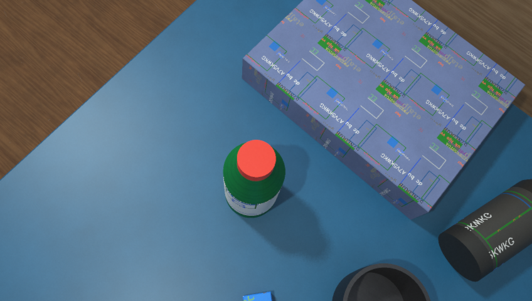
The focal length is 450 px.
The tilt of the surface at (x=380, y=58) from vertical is 90 degrees.
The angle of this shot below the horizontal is 72 degrees.
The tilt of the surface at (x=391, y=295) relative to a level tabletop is 0 degrees.
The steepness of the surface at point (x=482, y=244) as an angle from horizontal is 5 degrees.
